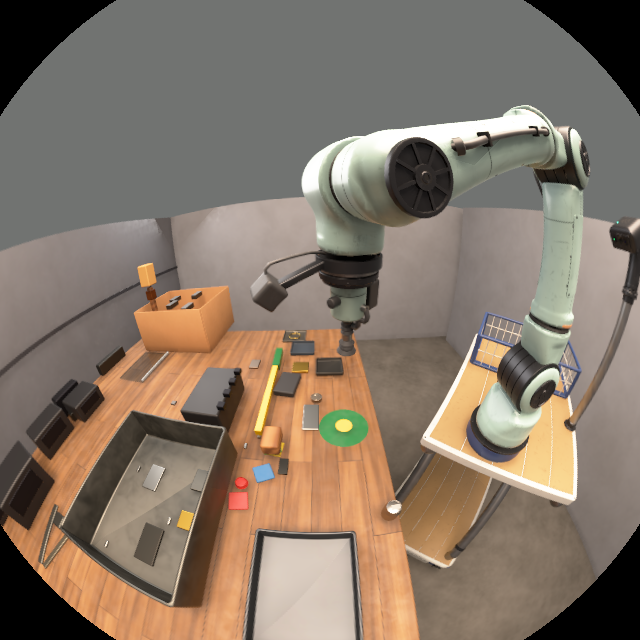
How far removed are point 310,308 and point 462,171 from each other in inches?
101.12

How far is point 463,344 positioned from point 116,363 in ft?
10.697

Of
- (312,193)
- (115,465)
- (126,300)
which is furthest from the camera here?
(126,300)

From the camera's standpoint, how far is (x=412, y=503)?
87.5cm

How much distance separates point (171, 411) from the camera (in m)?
0.789

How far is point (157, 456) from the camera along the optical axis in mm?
564

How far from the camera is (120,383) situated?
905mm

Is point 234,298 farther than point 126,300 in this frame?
Yes

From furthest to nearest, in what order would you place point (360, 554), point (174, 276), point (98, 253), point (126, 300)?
point (174, 276)
point (126, 300)
point (98, 253)
point (360, 554)

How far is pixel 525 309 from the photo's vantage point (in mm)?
1321

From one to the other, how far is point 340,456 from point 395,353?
2040 millimetres

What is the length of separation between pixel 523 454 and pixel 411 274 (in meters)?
2.401

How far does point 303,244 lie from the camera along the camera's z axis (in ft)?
7.750

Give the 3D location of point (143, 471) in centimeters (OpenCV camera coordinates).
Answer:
(-60.3, 51.7, 49.1)

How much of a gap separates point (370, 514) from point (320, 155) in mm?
737

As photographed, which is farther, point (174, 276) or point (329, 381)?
point (174, 276)

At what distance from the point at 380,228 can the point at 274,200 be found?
2362mm

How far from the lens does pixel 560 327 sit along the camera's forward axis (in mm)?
229

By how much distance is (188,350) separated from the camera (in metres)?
1.225

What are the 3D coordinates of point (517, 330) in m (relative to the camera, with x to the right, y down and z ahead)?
(1.666, 0.089, 1.423)

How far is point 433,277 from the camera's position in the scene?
8.195 feet

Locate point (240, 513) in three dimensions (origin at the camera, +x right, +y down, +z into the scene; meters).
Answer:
(-0.221, 0.537, 0.447)

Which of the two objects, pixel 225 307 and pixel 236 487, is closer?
pixel 236 487
